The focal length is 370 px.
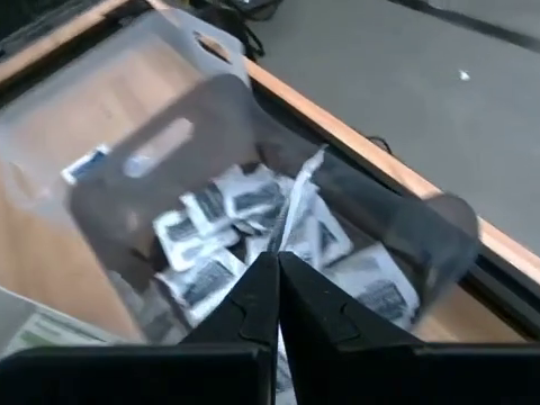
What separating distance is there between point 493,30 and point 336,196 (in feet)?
5.391

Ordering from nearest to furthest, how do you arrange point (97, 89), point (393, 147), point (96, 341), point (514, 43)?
point (96, 341) → point (97, 89) → point (393, 147) → point (514, 43)

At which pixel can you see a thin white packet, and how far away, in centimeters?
(302,197), 24.2 centimeters

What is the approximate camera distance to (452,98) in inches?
52.65

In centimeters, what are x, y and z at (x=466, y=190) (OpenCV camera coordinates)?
(58.5, -3.5, 111.9)

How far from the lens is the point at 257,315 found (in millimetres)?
65

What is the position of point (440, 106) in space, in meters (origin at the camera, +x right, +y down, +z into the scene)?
(0.606, -0.344, 1.330)

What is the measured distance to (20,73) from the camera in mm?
486

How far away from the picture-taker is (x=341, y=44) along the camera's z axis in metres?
1.661

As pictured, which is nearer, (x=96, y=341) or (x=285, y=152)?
(x=96, y=341)

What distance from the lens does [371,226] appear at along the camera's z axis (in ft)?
0.750

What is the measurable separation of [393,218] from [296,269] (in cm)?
14.5

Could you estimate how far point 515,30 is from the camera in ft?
4.771

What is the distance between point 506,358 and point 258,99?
12.68 inches

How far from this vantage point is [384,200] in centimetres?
22.1

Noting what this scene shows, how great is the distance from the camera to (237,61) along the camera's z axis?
10.21 inches

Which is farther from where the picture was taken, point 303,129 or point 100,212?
point 303,129

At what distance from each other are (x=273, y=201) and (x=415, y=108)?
1.267 m
